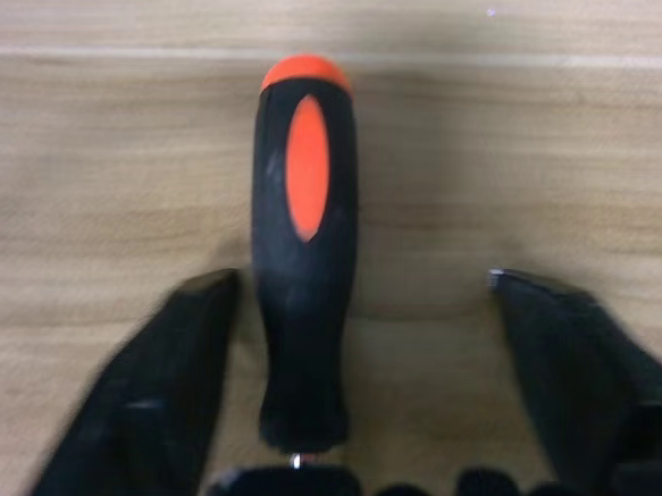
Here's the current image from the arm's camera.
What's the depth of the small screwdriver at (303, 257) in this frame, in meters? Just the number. 0.091
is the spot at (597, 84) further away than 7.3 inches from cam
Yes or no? No.
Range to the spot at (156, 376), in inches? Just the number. 2.6
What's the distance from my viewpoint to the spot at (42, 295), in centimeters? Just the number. 10.9
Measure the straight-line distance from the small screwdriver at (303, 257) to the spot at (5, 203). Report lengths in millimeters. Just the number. 85
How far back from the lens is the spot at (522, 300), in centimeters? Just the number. 9.0
